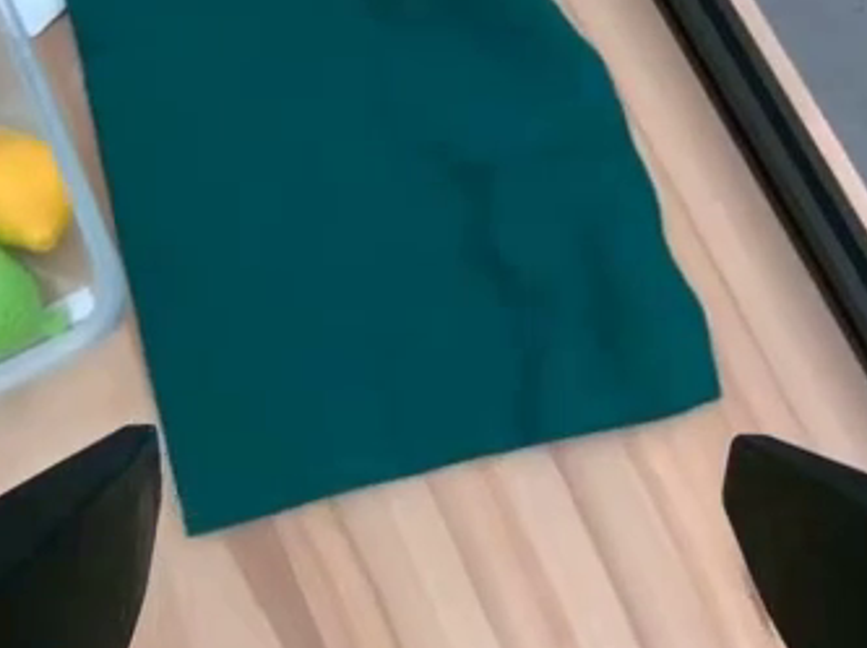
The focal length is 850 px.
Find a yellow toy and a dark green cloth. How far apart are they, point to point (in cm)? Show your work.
Yellow toy: pixel (14, 178), depth ≈ 33.9 cm
Dark green cloth: pixel (412, 303), depth ≈ 36.1 cm
Difference in the image plane ≈ 16.8 cm
Depth difference = 36.1 − 33.9 = 2.2 cm
Straight-line distance = √(difference in the image plane² + depth difference²) = √(16.8² + 2.2²) = 16.9 cm
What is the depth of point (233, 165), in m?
0.376
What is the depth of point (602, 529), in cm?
34.3
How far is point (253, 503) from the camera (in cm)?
34.7
